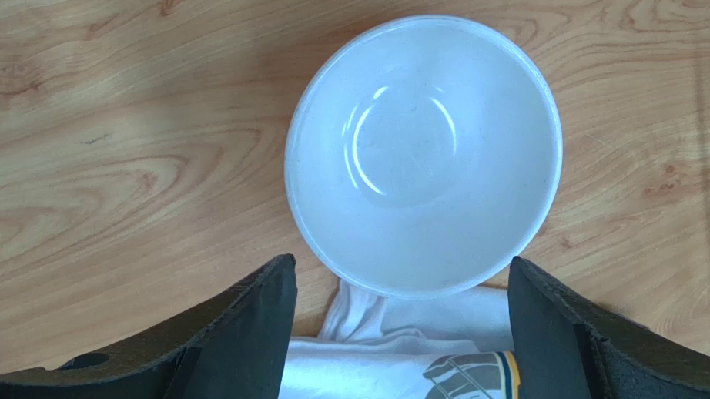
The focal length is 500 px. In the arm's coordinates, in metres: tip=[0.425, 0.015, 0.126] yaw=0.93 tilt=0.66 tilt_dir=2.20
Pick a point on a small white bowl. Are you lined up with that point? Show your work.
Small white bowl: at (423, 155)
Spot straight below the gripper: (361, 205)
Error right in the image ≈ 0.032 m
Error up in the image ≈ 0.020 m
Image right, in the arm's axes = (cos(yaw), sin(yaw)) = (cos(0.93), sin(0.93)) = (0.598, 0.802)
Image up, in the arm's axes = (-sin(yaw), cos(yaw)) = (-0.802, 0.598)
Move = error right × image right + error up × image up = 0.032 × (0.598, 0.802) + 0.020 × (-0.802, 0.598) = (0.003, 0.038) m
Target = tip + move = (0.425, 0.015) + (0.003, 0.038) = (0.428, 0.053) m
Length of the move = √(0.003² + 0.038²) = 0.038 m
Lined up (within 0.02 m)? 0.038 ≥ 0.02, so no
